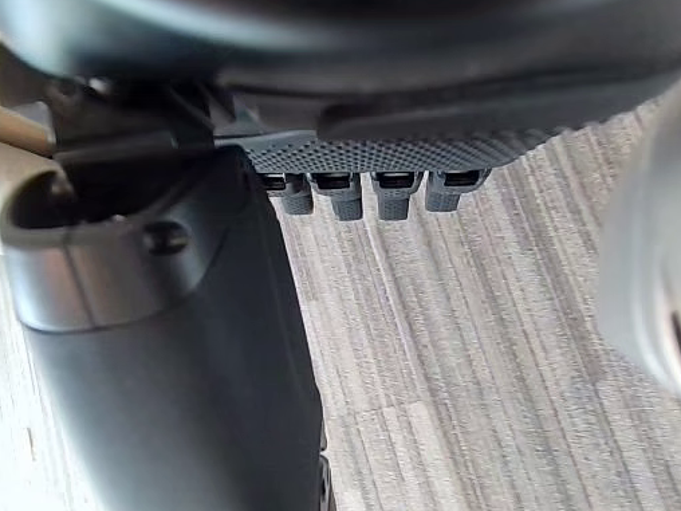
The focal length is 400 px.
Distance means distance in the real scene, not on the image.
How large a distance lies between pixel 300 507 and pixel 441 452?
657mm

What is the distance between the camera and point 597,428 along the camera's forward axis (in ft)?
1.820

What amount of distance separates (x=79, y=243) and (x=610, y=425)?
689 millimetres

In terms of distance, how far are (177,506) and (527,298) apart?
630 mm

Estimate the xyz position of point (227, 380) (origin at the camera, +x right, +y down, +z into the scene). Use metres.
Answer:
(-0.017, 0.019, 0.061)

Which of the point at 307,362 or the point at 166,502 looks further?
the point at 307,362

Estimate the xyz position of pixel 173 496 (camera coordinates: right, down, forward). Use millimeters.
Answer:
(-26, 38, 62)

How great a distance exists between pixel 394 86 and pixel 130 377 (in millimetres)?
53

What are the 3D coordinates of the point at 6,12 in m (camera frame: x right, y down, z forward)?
(-0.039, -0.029, 0.049)

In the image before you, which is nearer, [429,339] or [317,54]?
[317,54]

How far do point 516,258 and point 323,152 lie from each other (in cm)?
60.7

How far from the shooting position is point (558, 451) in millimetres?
574

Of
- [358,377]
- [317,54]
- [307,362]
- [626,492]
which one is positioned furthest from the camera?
[358,377]

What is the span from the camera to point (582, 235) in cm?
57.5

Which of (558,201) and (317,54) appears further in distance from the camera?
(558,201)

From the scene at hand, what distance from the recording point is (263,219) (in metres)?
0.068

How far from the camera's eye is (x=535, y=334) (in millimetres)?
602

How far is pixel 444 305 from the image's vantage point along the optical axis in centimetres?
67.2

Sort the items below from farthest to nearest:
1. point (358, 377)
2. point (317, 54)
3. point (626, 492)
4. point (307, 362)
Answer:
point (358, 377) > point (626, 492) > point (307, 362) > point (317, 54)

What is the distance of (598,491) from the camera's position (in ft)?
1.789

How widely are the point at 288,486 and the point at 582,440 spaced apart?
641 mm

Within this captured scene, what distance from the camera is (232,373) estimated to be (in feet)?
0.201

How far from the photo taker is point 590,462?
1.818 ft
